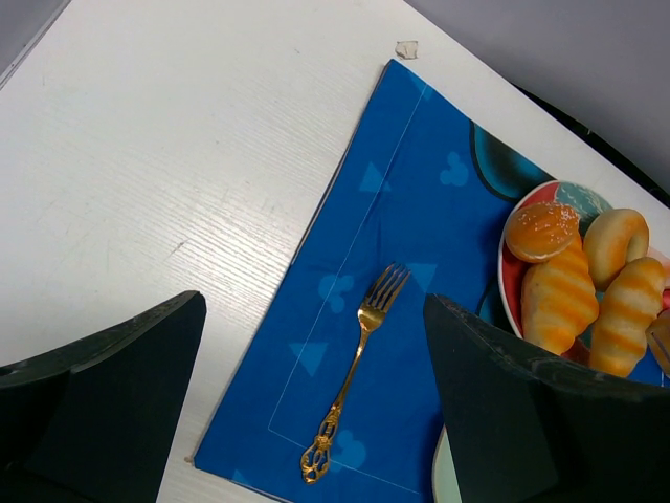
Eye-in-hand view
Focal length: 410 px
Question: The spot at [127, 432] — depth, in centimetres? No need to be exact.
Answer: 9 cm.

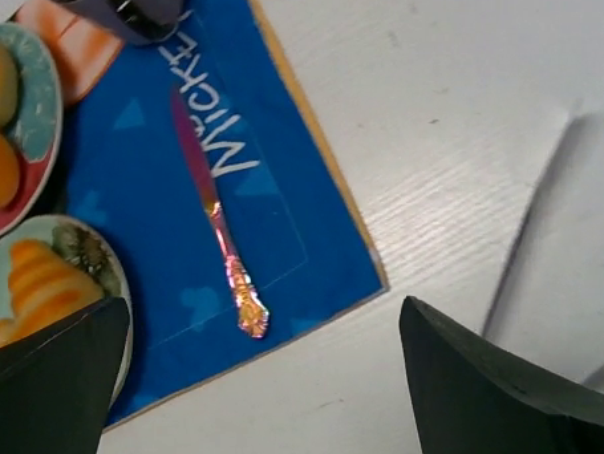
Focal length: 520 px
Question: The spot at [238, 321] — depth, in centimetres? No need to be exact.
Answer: 39 cm.

